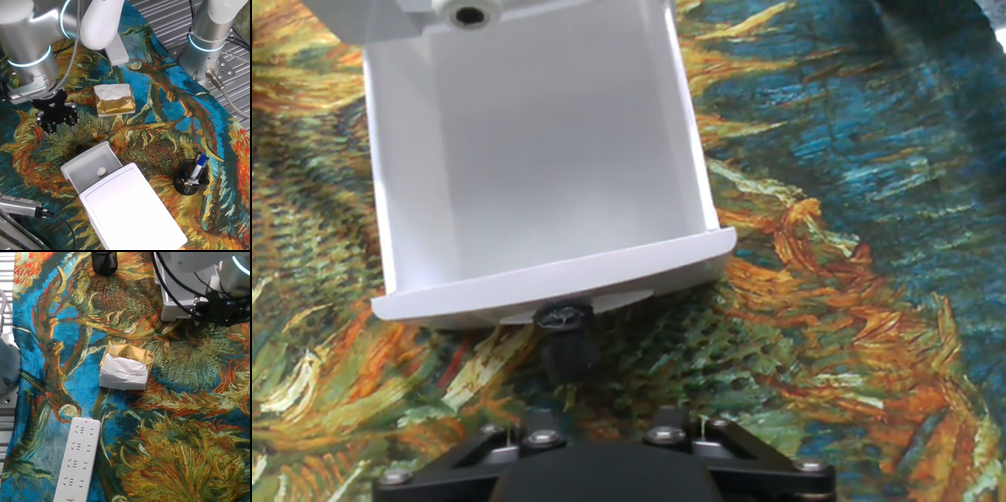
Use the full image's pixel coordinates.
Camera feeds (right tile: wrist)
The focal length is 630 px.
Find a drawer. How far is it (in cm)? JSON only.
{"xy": [526, 154], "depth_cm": 39.1}
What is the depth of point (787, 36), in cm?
39.8
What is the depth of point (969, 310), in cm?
34.8
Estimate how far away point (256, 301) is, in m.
0.392
